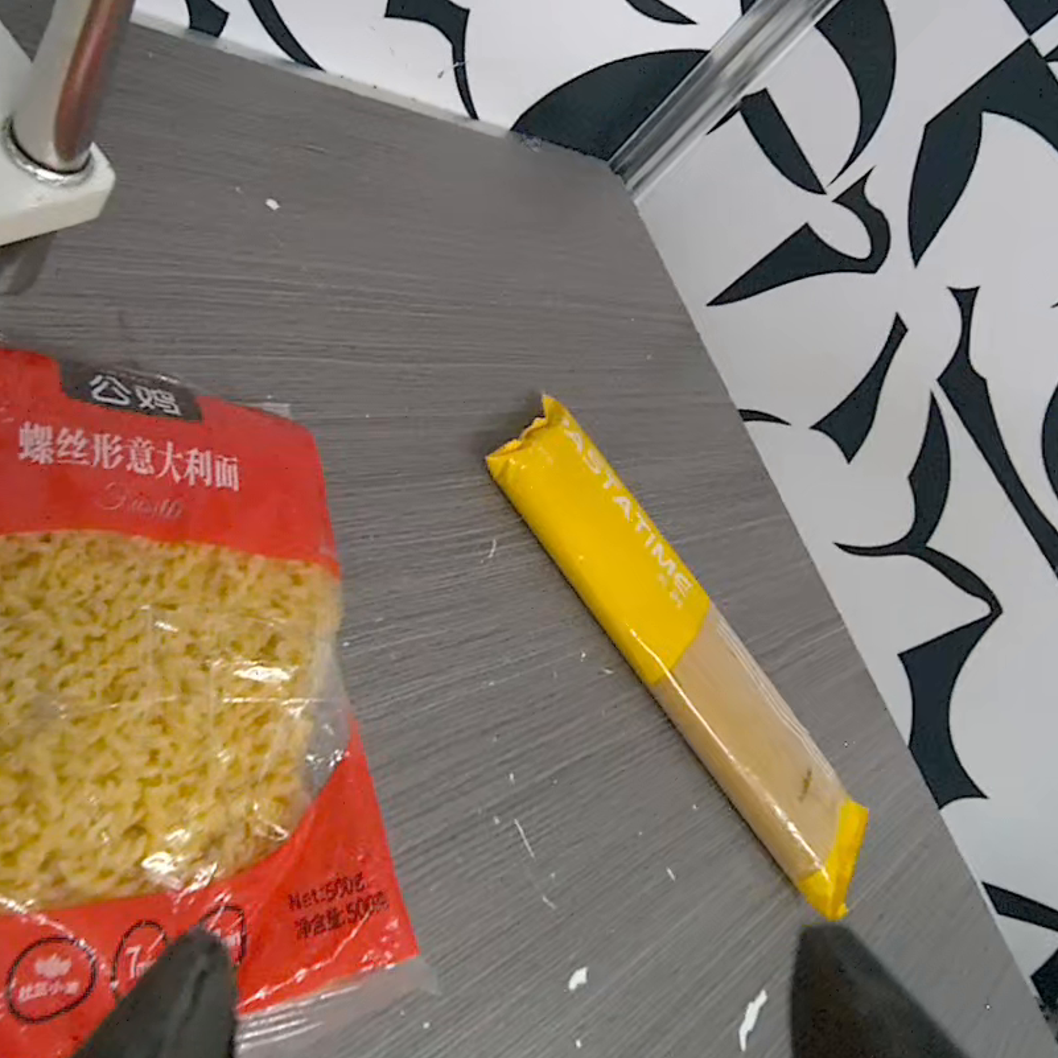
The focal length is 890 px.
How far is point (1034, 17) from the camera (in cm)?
64.0
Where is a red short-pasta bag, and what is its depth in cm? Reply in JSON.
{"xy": [91, 740], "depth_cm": 26.4}
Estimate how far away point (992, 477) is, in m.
0.679
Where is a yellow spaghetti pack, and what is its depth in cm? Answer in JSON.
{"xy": [593, 526], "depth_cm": 48.9}
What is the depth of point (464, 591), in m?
0.441
